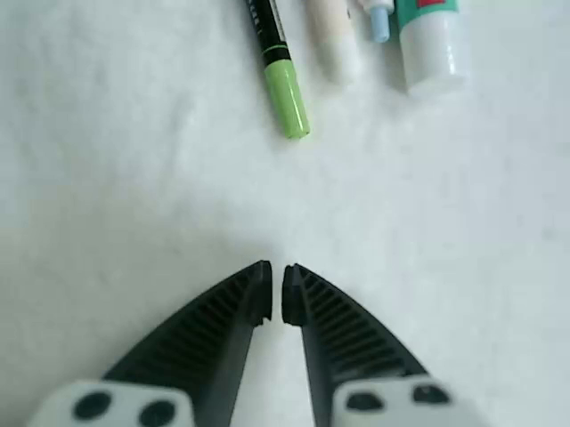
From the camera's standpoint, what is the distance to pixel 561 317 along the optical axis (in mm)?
184

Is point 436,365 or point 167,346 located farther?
point 436,365

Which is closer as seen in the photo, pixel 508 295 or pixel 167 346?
pixel 167 346

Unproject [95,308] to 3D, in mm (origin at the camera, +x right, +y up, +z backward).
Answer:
(-73, -39, -159)

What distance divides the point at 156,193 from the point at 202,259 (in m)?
0.033

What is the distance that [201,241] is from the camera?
0.543 ft

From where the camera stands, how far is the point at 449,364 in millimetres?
177

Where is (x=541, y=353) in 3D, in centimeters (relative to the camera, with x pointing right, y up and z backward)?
(11.7, -6.5, -18.1)

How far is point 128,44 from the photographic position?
0.548 ft

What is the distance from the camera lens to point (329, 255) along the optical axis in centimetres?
17.3

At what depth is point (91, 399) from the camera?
76mm

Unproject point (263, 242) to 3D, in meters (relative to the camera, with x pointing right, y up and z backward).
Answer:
(-0.008, -0.014, -0.170)

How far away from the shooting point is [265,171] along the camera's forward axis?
17.2 centimetres

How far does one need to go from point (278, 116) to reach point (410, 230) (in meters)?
0.078

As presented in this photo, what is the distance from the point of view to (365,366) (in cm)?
8.9

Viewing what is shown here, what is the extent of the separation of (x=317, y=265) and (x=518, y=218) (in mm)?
95

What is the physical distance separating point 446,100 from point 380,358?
5.35 inches

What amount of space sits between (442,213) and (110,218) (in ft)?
0.463

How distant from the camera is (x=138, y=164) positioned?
164 mm

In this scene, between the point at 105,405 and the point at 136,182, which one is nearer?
the point at 105,405

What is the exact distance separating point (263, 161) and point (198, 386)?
0.106 metres
